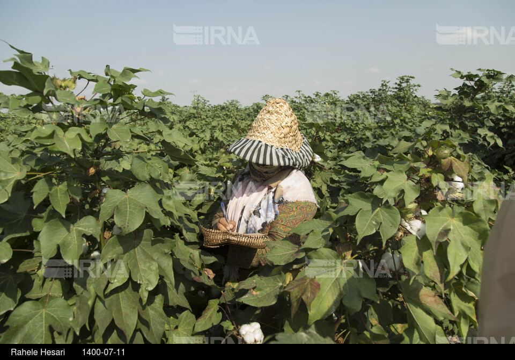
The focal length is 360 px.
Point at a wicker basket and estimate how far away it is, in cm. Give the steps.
Location: (233, 238)
Opposite edges: (204, 236), (268, 239)
Apparent span = sqrt((268 - 204)^2 + (239 - 236)^2) = 64 px
Actual span: about 26.0 cm
Depth = focal length * actual span / apparent span = 360 * 26.0 / 64 = 146.2 cm
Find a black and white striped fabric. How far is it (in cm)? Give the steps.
Location: (272, 153)
Opposite edges: (228, 149), (311, 157)
Apparent span = sqrt((311 - 228)^2 + (157 - 149)^2) = 83 px
Actual span: about 36.8 cm
Depth = focal length * actual span / apparent span = 360 * 36.8 / 83 = 159.6 cm
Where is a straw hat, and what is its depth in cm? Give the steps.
Location: (274, 138)
Opposite edges: (230, 145), (309, 143)
Apparent span = sqrt((309 - 230)^2 + (145 - 143)^2) = 79 px
Actual span: about 35.3 cm
Depth = focal length * actual span / apparent span = 360 * 35.3 / 79 = 160.9 cm
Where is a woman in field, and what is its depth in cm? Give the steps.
Location: (269, 185)
Opposite edges: (236, 276), (286, 102)
Apparent span = sqrt((286 - 236)^2 + (276 - 102)^2) = 181 px
Actual span: about 81.3 cm
Depth = focal length * actual span / apparent span = 360 * 81.3 / 181 = 161.7 cm
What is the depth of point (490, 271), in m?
0.730
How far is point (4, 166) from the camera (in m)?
1.028
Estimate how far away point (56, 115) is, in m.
1.096
